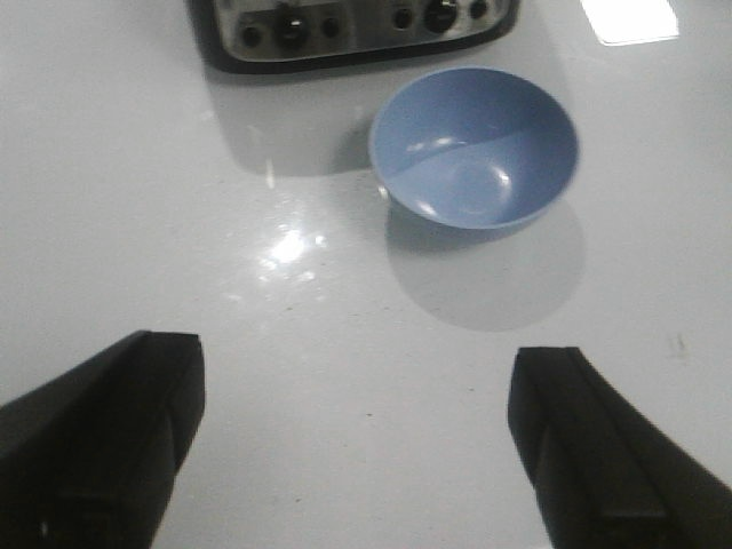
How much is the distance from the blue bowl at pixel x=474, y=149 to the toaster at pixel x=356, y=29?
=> Around 13.0 cm
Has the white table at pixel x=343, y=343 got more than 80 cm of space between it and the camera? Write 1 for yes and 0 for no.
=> 0
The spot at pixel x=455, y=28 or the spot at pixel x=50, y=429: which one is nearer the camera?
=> The spot at pixel x=50, y=429
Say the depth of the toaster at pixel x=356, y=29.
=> Around 43.5 cm
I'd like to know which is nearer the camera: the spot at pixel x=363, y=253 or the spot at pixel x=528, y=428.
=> The spot at pixel x=528, y=428
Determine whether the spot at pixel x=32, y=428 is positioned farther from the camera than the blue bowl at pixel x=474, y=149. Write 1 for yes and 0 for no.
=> 0
